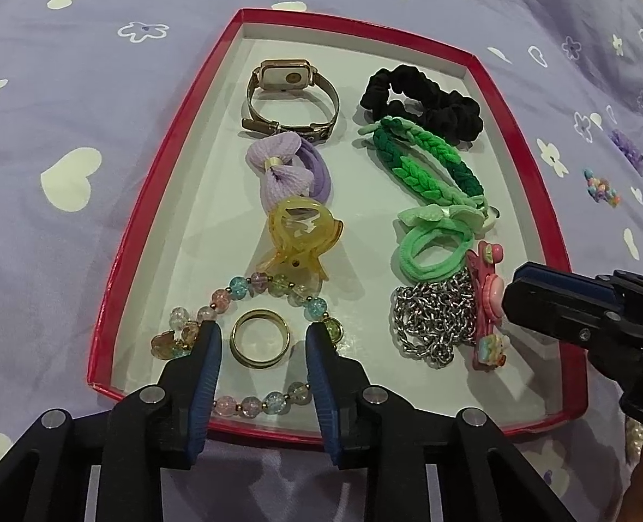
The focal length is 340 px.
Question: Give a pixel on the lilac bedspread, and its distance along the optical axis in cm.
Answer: column 5, row 193, 11.7 centimetres

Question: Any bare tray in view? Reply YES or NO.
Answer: NO

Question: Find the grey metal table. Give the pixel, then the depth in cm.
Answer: no grey metal table in this image

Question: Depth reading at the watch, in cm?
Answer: 20.0 centimetres

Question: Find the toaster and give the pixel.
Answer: not in frame

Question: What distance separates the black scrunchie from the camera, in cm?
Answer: 20.7 centimetres

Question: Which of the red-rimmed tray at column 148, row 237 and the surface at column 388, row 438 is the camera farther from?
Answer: the red-rimmed tray at column 148, row 237

